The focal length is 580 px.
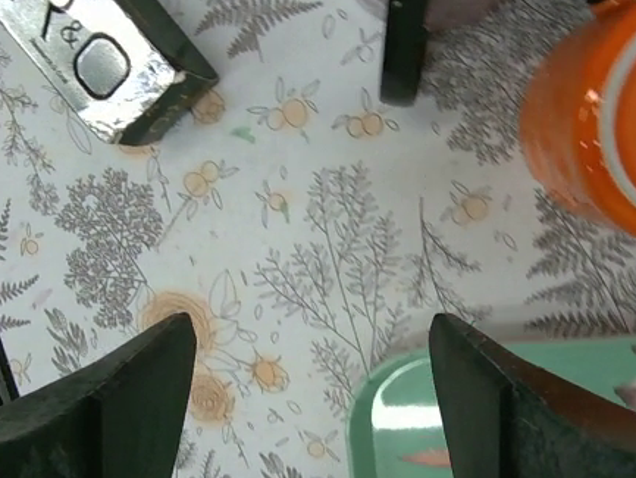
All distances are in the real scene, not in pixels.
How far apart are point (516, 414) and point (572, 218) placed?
0.645ft

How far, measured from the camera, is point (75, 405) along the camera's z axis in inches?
3.37

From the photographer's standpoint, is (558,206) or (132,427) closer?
(132,427)

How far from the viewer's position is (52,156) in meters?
0.30

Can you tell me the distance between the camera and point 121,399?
3.76 inches

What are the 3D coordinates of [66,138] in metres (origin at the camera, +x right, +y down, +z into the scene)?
(-0.129, -0.051, 0.295)

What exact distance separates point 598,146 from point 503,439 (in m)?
0.12

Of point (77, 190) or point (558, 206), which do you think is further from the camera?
point (77, 190)

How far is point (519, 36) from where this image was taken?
9.85 inches

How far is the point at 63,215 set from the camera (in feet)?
0.99

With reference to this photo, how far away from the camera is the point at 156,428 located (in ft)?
0.38

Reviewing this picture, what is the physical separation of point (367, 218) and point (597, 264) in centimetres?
10.6

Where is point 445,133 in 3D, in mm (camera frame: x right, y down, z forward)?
(58, -48, 263)

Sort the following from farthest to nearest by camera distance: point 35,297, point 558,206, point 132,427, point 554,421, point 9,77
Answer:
point 35,297, point 9,77, point 558,206, point 132,427, point 554,421

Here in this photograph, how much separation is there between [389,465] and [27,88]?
0.27 meters

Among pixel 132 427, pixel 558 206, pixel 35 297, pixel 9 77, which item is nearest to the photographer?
pixel 132 427

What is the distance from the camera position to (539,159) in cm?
22.7

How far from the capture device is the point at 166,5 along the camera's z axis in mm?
274

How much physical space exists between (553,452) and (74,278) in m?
0.29

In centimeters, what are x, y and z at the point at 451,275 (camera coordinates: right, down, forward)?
(6.3, 1.8, 27.4)

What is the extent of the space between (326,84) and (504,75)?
79 millimetres

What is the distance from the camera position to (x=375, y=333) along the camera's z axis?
285 millimetres

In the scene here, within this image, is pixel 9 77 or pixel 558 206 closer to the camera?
pixel 558 206
